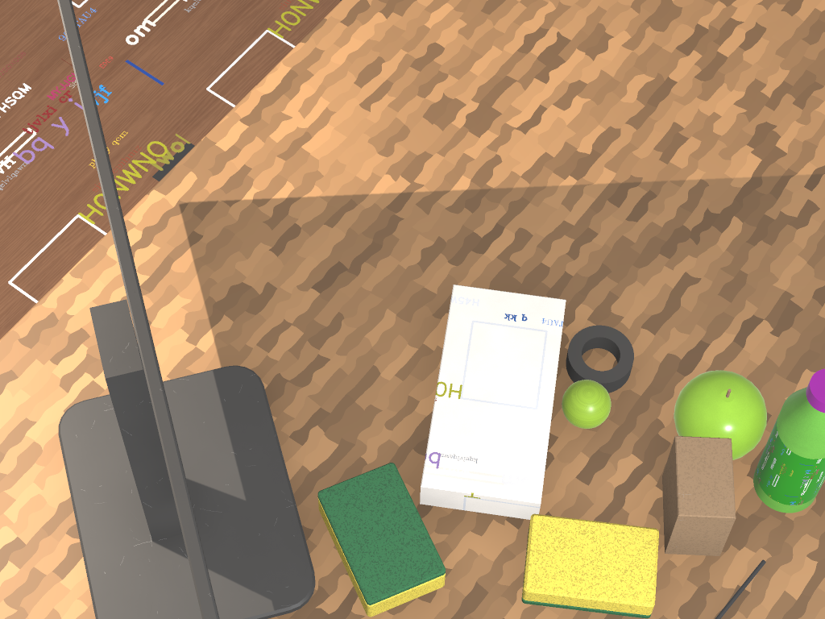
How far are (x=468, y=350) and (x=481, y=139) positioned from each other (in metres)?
0.24

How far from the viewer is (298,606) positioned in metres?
1.35

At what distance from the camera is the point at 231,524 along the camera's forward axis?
1386mm

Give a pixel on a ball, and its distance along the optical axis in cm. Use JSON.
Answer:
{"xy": [586, 404], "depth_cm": 141.2}

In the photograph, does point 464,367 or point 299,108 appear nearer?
point 464,367

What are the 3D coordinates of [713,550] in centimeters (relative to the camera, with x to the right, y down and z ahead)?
(23.5, 18.8, 137.9)

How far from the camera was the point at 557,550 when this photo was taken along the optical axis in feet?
4.46

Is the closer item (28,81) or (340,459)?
(340,459)

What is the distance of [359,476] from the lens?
138.4cm

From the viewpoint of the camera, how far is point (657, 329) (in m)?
1.49

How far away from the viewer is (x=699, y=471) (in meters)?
1.34

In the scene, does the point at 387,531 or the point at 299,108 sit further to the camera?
the point at 299,108

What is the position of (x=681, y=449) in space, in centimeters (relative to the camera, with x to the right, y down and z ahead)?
(20.6, 10.7, 135.1)

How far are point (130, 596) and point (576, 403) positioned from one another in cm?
38.1

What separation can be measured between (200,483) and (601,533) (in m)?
0.32

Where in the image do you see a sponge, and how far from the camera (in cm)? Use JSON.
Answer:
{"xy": [381, 539], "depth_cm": 135.7}

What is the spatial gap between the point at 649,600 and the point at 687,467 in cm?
10.4

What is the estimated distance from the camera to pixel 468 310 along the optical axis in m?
1.46

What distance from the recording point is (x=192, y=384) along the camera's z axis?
56.99 inches
